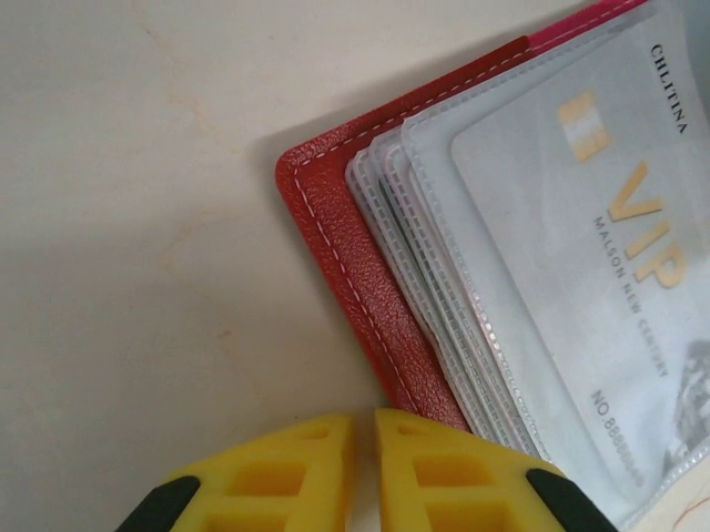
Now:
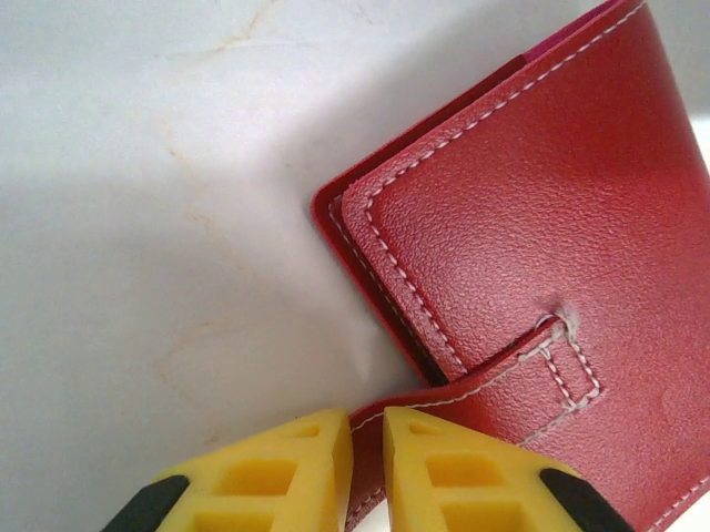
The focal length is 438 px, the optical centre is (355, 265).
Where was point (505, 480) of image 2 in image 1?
on the gripper
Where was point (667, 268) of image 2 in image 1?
out of view
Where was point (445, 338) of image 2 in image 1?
moved
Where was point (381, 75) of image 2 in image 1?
out of view
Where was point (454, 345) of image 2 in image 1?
moved
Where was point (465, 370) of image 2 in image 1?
moved
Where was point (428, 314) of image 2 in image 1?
moved
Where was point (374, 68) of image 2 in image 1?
out of view
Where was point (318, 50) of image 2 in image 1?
out of view
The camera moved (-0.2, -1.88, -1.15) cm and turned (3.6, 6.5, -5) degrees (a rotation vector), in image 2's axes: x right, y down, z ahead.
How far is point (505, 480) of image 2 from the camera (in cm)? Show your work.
Match in image 1: it moves with the camera, so can't triangulate
Estimated depth ≈ 6.2 cm
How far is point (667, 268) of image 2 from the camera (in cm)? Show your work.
Match in image 1: out of view, so can't triangulate
Estimated depth ≈ 8.6 cm
